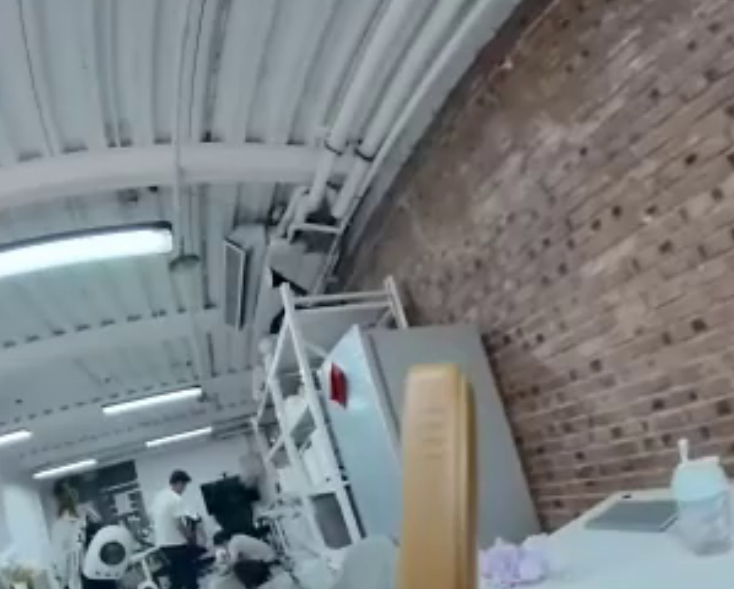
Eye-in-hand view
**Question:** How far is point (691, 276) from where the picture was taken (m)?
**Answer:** 0.817 m

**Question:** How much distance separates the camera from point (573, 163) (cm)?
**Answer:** 118.6 cm

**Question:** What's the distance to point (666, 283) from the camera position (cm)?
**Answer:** 88.1 cm

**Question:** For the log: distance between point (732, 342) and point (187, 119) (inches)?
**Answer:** 98.0 in

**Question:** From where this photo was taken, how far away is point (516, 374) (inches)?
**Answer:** 55.6 in

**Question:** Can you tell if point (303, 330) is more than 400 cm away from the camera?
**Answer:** nope

